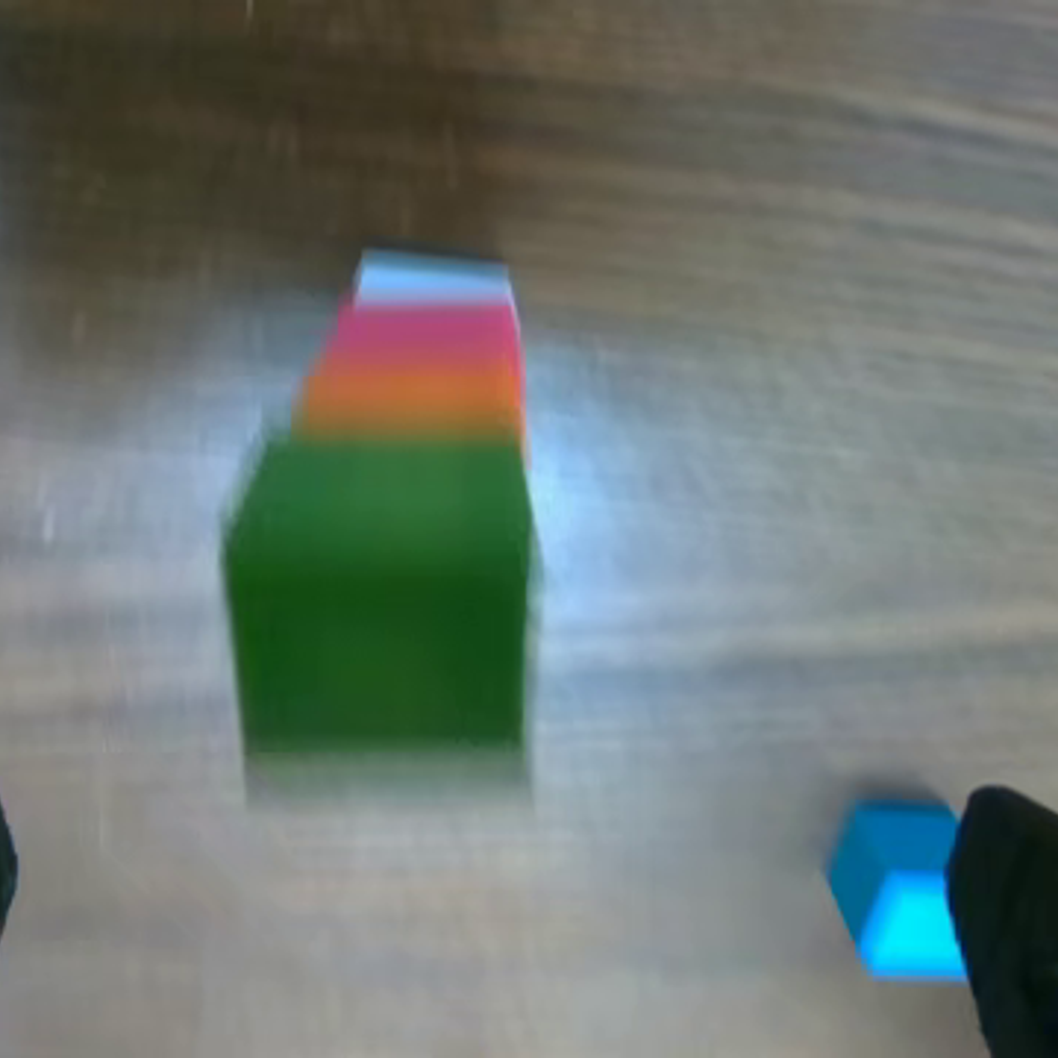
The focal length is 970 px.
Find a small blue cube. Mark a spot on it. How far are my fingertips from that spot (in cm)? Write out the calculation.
Where the fingertips would meet: at (477, 835), depth ≈ 9.9 cm
Small blue cube: at (891, 880), depth ≈ 21.1 cm
Forward = object depth - fingertip depth = 21.1 - 9.9 = 11.2 cm
Right of the fingertips ≈ 9.2 cm
Down from the fingertips ≈ 4.5 cm
Total distance = sqrt(forward^2 + right^2 + down^2) = sqrt(11.2^2 + 9.2^2 + 4.5^2) = 15.2 cm
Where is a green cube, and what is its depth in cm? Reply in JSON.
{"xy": [383, 601], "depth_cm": 8.2}
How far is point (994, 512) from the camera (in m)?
0.19
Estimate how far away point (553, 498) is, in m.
0.19
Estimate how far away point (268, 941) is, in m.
0.24
